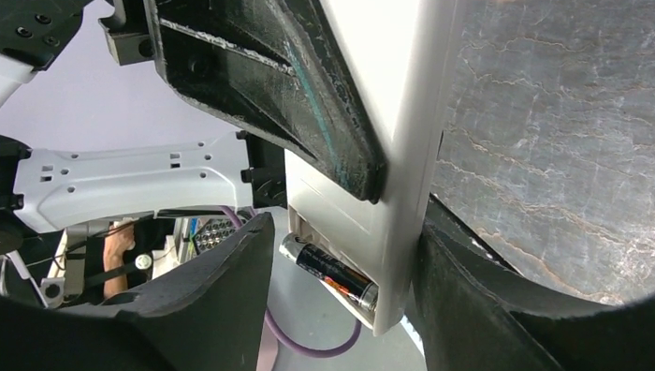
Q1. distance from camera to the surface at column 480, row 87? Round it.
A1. 35cm

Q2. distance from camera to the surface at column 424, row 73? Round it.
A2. 8cm

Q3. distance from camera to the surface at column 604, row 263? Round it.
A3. 25cm

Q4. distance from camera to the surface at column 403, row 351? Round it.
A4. 41cm

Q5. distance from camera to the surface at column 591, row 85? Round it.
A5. 26cm

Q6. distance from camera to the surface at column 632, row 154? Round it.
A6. 24cm

